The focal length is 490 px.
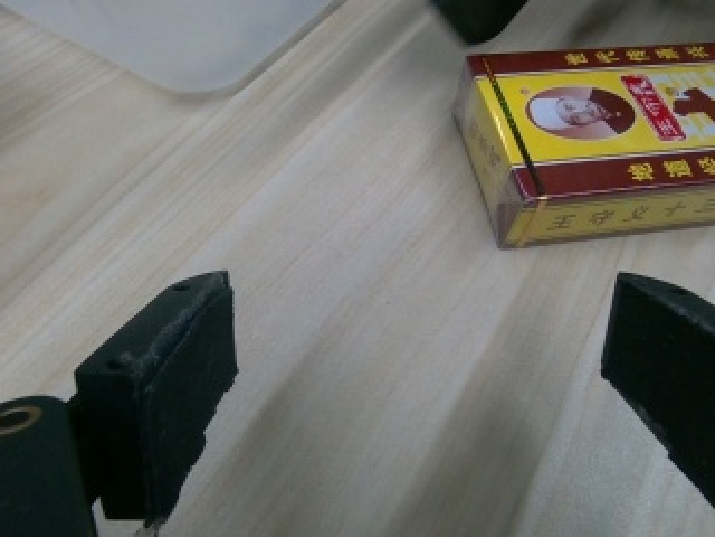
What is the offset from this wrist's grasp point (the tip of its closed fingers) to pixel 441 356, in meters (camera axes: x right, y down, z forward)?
(0.008, 0.016, 0.014)

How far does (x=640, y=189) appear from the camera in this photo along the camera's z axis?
0.417 ft

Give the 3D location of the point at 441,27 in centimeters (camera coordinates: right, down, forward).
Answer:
(3.5, -9.9, 19.8)

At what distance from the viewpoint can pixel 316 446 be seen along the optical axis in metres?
0.12

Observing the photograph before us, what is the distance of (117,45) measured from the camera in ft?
0.61

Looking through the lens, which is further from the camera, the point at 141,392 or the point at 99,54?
the point at 99,54

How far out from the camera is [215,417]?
118 millimetres

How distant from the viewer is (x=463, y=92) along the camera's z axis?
0.513 ft

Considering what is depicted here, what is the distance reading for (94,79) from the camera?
17.7cm

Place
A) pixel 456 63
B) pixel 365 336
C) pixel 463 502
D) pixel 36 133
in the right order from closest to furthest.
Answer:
pixel 463 502, pixel 365 336, pixel 36 133, pixel 456 63

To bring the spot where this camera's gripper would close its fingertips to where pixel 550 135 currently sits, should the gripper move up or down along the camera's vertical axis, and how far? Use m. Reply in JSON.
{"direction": "up", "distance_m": 0.045}

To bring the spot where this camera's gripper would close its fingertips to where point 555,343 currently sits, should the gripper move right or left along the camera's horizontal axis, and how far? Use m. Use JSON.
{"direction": "right", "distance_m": 0.039}

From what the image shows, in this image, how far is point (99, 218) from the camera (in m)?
0.15

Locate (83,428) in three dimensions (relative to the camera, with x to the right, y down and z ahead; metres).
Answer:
(-0.035, 0.021, 0.064)

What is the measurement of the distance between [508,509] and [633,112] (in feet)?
0.38

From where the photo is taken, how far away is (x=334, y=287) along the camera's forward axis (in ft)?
0.45

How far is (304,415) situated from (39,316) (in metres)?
0.08

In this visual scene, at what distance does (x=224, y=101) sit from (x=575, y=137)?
0.383 ft

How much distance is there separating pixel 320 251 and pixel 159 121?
0.08 metres

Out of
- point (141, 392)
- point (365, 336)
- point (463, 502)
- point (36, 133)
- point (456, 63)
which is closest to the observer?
point (141, 392)

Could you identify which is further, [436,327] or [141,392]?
[436,327]

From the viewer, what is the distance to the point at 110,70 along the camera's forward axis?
179 mm

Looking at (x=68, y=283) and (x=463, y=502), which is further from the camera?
(x=68, y=283)

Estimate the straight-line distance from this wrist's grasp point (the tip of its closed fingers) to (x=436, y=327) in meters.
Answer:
0.02

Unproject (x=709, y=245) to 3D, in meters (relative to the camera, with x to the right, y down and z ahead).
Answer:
(0.110, -0.007, 0.146)

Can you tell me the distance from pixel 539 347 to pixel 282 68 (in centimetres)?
13.4

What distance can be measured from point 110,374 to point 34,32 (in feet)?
0.62
